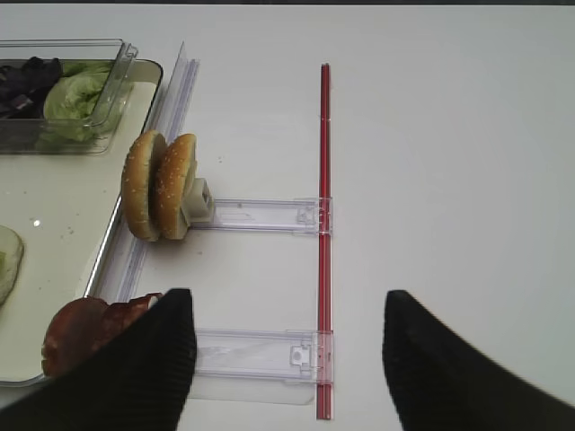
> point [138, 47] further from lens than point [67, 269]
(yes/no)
Yes.
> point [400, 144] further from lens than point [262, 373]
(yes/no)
Yes.
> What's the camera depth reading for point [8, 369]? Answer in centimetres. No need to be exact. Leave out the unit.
30
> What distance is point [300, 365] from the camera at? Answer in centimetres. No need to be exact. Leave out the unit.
30
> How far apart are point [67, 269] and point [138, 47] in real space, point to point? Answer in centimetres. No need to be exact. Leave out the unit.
29
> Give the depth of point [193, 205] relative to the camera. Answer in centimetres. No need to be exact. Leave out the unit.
34
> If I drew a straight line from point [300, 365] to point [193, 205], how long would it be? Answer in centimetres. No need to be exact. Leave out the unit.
14
